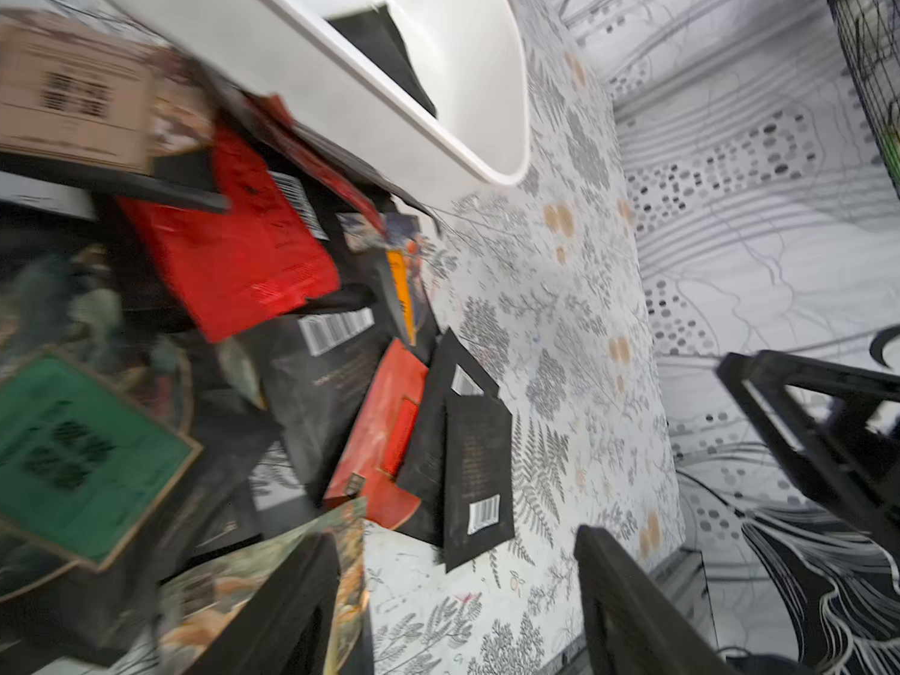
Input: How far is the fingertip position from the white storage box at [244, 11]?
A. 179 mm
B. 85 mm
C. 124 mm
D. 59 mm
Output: A.
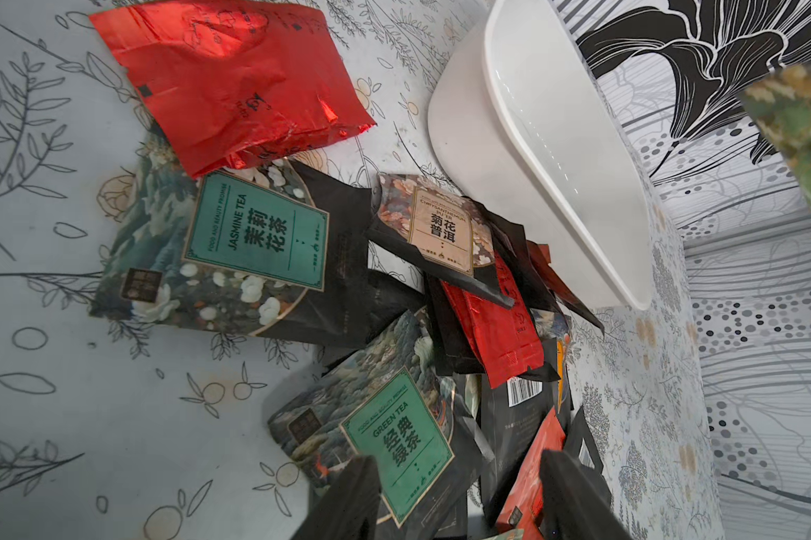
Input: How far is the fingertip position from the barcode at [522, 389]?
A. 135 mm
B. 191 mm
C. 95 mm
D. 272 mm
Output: A.
